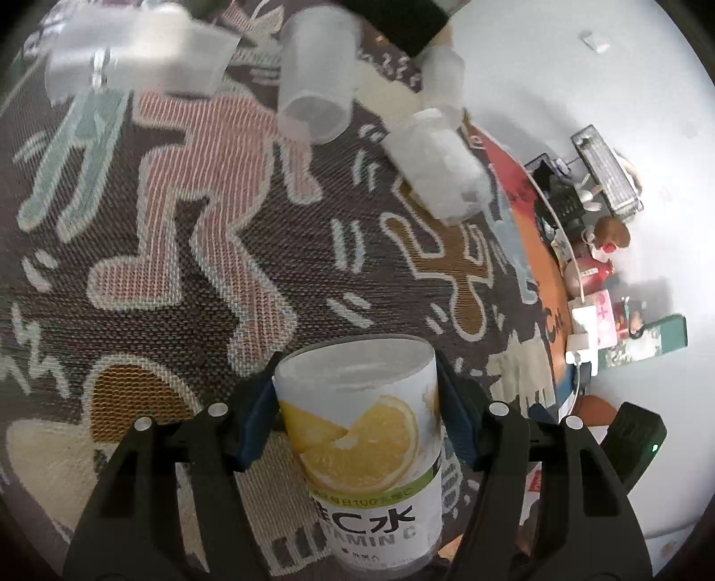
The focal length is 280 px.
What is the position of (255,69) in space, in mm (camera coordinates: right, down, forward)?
(-100, -214, 194)

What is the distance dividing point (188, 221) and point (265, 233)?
4.9 centimetres

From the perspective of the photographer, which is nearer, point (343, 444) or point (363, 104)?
point (343, 444)

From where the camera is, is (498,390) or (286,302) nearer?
(286,302)

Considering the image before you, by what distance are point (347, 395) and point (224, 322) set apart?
0.279ft

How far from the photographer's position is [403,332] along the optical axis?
0.20m

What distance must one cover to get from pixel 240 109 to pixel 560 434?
0.27 m

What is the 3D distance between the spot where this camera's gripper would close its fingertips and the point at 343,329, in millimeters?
40

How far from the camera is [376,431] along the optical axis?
0.08 metres

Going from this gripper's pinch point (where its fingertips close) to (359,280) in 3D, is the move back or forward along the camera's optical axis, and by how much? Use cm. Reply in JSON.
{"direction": "forward", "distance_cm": 5.6}

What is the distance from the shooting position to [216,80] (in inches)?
5.77

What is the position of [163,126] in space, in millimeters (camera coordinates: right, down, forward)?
(-135, -112, 132)

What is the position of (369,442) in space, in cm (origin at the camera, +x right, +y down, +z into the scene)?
(0.4, 4.8, 7.6)

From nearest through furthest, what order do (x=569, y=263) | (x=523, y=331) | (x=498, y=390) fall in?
(x=498, y=390) < (x=523, y=331) < (x=569, y=263)

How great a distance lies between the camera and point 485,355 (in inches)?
9.64

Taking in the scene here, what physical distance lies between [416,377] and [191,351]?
10.6cm

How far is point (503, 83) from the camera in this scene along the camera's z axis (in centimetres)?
81.5

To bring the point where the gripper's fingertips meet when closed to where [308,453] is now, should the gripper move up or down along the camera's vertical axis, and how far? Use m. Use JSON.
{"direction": "down", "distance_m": 0.023}

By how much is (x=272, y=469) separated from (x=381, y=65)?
0.52 meters

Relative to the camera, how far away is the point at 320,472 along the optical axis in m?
0.08

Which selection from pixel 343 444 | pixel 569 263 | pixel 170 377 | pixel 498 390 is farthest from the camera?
pixel 569 263

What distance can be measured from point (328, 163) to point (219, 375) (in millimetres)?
172

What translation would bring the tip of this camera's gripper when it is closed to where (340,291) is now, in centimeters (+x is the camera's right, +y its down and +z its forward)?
(-1.0, -3.2, 4.6)

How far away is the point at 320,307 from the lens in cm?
16.5

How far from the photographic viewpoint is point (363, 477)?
0.246 feet

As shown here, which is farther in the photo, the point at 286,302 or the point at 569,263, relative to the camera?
the point at 569,263

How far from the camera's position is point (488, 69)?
85.9cm
